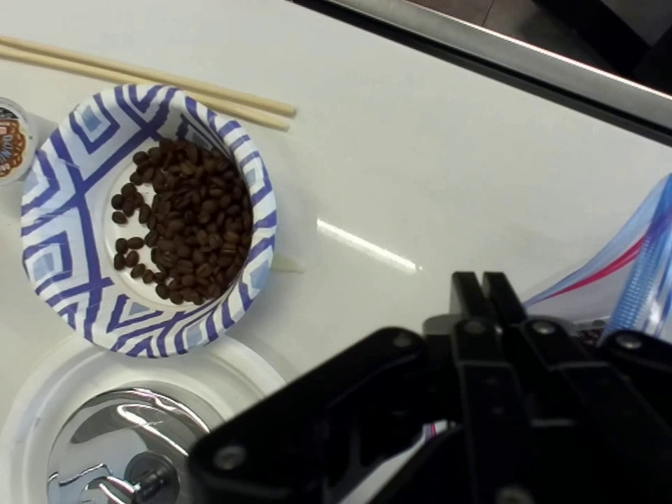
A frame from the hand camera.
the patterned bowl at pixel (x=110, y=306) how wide Just about 14.9 cm.
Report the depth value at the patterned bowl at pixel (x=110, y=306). Roughly 30.6 cm from the viewpoint.
